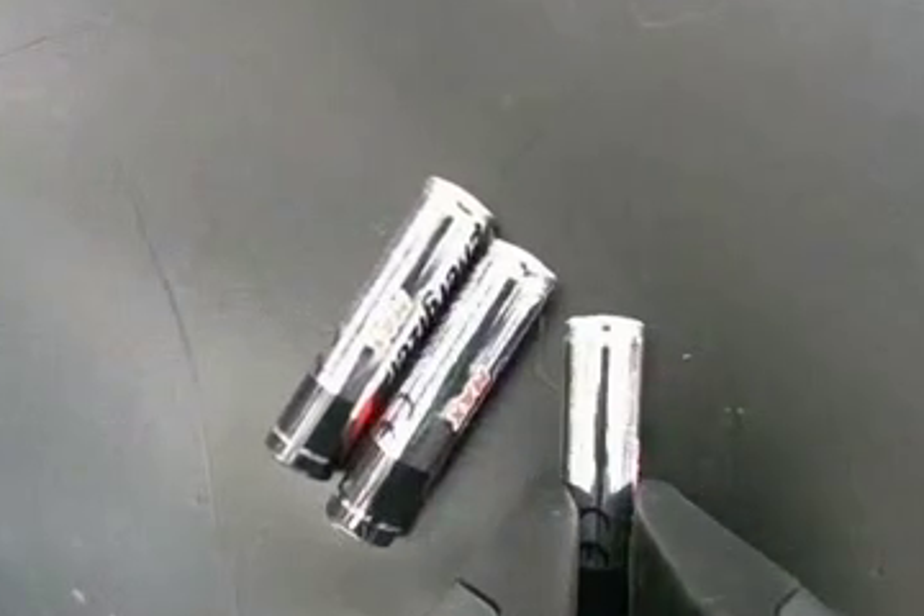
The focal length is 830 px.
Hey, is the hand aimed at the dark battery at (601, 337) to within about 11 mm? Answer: no
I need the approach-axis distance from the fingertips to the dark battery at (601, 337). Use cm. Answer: Estimated 0.6 cm.
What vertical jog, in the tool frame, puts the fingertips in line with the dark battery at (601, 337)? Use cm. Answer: It's 2.4 cm up.
